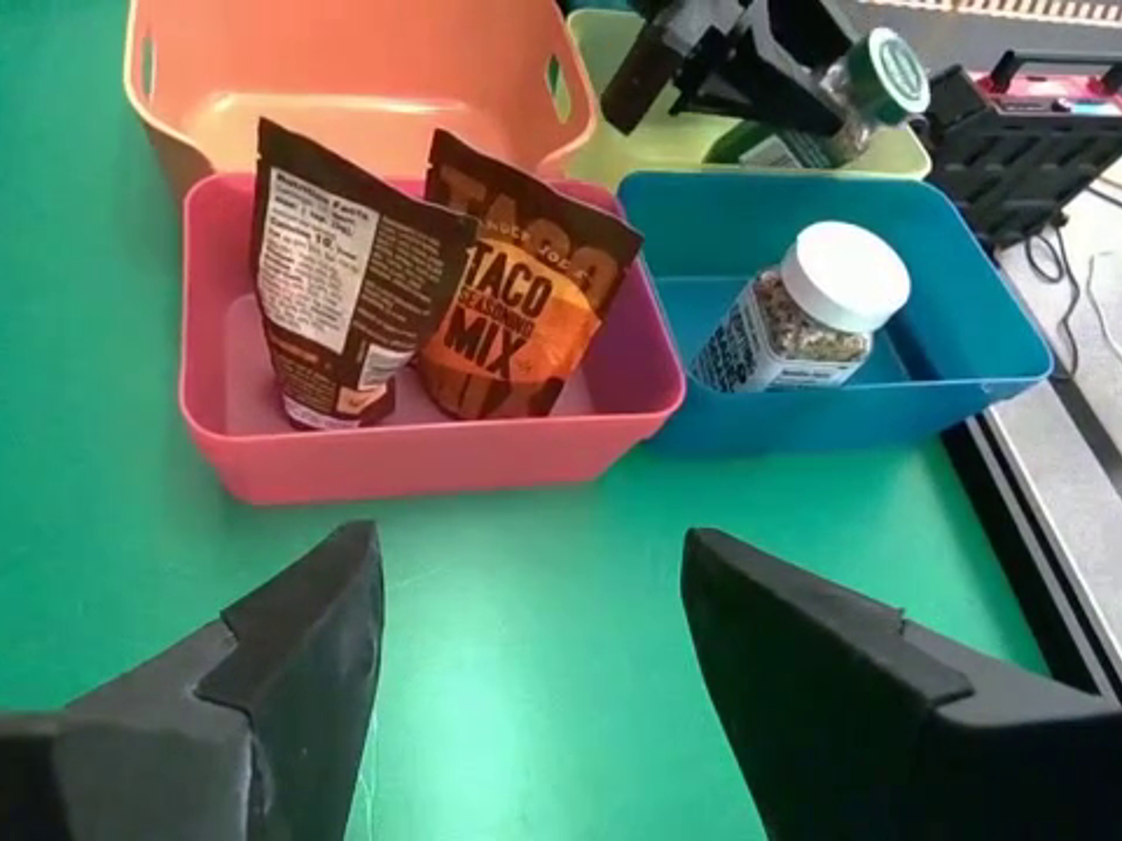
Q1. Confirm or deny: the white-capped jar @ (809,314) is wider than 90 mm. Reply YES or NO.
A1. NO

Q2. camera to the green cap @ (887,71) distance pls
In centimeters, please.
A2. 35.1 cm

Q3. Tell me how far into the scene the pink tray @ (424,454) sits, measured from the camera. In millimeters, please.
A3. 280 mm

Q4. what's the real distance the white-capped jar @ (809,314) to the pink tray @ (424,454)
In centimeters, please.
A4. 15.3 cm

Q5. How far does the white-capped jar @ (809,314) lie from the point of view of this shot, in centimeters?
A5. 28.3 cm

